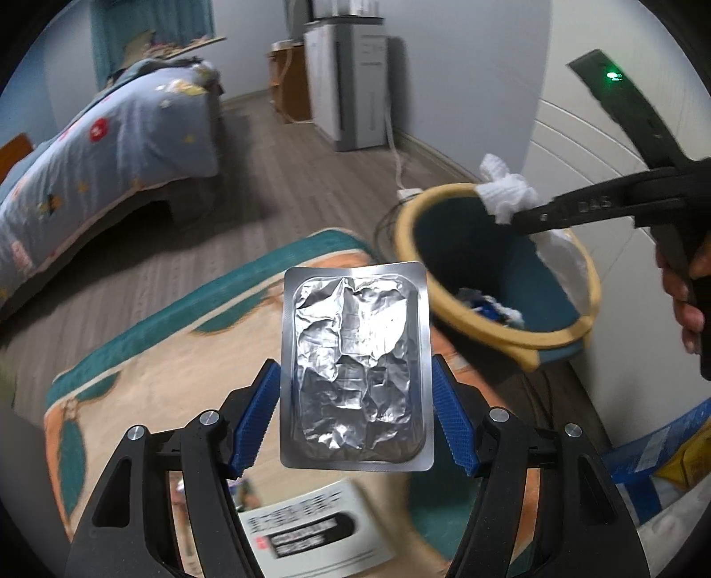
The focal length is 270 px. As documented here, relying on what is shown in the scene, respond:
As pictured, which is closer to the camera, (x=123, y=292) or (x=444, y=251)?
(x=444, y=251)

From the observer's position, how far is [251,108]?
188.8 centimetres

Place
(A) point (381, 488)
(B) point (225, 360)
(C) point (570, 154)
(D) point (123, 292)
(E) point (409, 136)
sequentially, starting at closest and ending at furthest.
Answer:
(A) point (381, 488), (B) point (225, 360), (C) point (570, 154), (D) point (123, 292), (E) point (409, 136)

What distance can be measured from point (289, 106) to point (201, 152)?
1.027 metres

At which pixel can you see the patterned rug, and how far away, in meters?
(178, 356), 0.223 meters

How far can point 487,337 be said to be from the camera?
7.99 inches

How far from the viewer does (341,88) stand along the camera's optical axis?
82.6 centimetres

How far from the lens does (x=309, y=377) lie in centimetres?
11.4

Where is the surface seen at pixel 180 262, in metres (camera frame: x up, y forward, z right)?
(0.089, 0.654, -0.497)

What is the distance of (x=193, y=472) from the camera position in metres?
0.047

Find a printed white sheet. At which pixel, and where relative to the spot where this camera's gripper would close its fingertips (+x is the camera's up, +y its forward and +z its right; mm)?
(311, 525), offset (-116, -2, -29)

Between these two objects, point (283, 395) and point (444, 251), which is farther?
point (444, 251)

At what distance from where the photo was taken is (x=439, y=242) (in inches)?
14.86

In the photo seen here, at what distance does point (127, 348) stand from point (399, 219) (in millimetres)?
339

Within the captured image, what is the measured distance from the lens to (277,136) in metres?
1.248

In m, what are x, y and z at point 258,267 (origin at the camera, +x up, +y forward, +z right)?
(0.027, 0.271, -0.102)

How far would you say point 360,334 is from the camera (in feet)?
0.396

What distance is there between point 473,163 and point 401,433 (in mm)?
857

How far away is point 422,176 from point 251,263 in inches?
31.44
